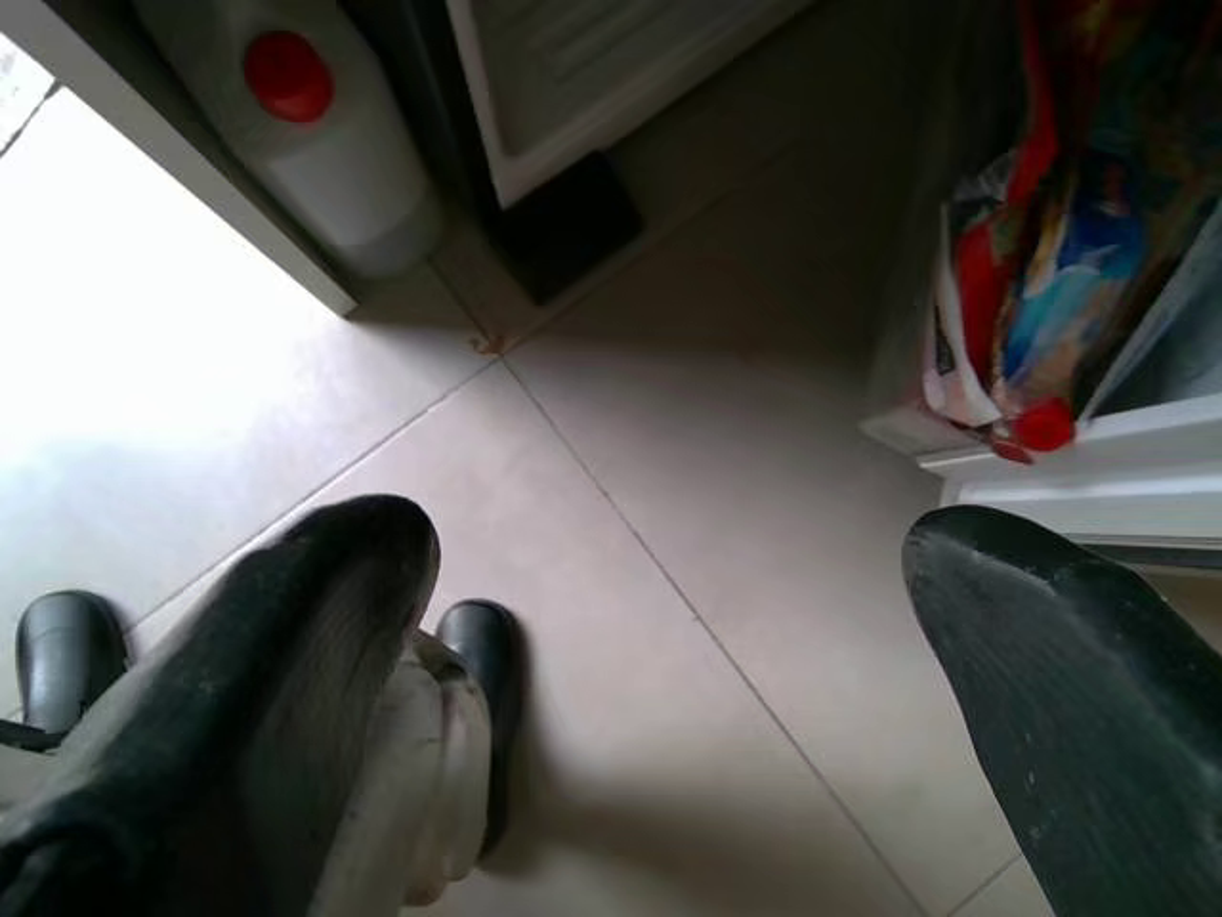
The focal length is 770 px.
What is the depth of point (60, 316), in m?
0.657
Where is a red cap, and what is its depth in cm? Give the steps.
Position in the image: (314, 115)
Opposite edges: (257, 98), (319, 57)
Size in pixels = √((319 − 257)² + (98 − 57)²) = 74 px
Actual size ≈ 4.2 cm
Depth = focal length × actual size / size in pixels = 770 × 4.2 / 74 = 43.7 cm
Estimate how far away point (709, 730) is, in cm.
63.8
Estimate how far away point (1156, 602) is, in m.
0.069
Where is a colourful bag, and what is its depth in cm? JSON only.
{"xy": [1091, 213], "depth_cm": 36.1}
